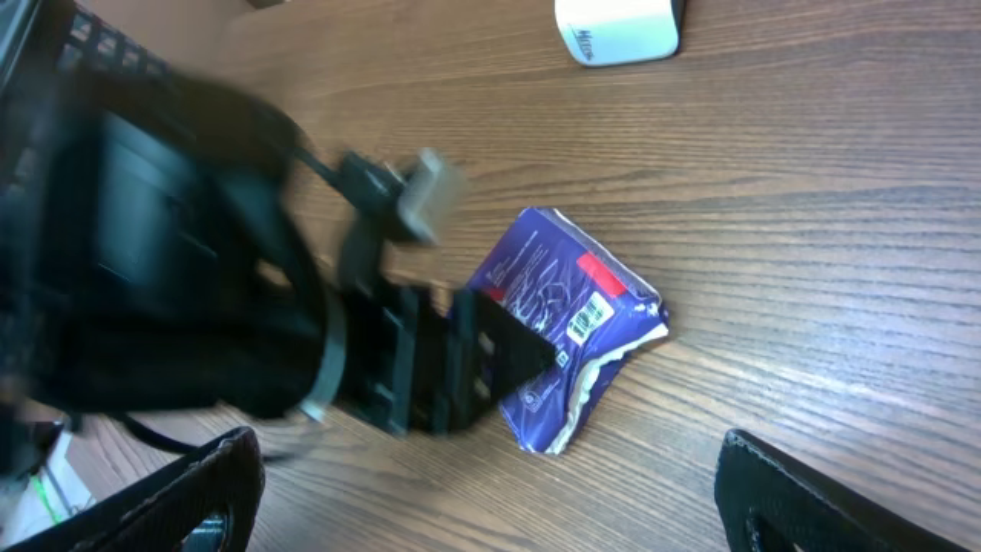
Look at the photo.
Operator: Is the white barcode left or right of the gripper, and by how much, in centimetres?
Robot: 6.6 cm to the right, approximately.
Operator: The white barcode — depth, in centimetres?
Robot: 30.8 cm from the camera.
